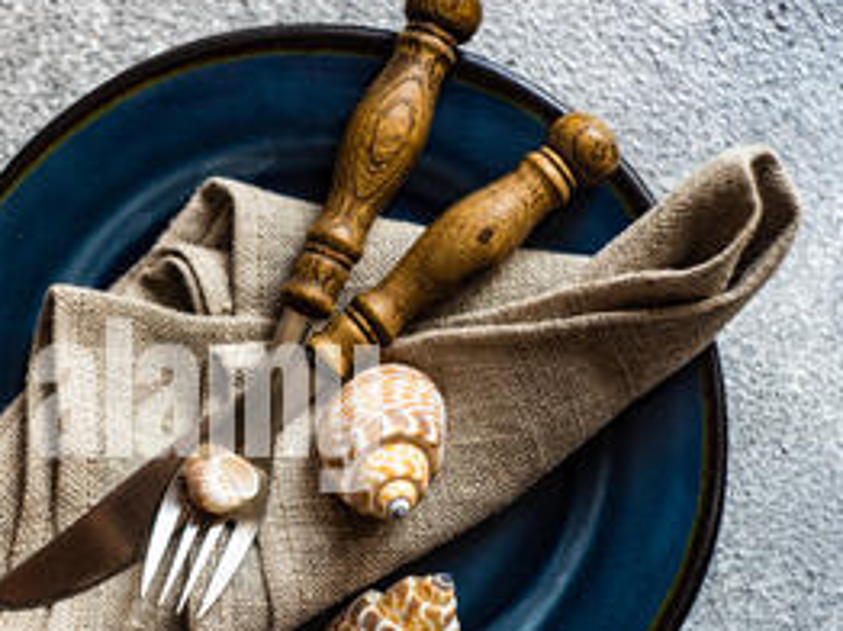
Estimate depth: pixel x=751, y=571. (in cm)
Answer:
55.9 cm
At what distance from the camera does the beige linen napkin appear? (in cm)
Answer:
51.0 cm
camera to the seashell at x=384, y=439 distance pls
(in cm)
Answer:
48.9 cm
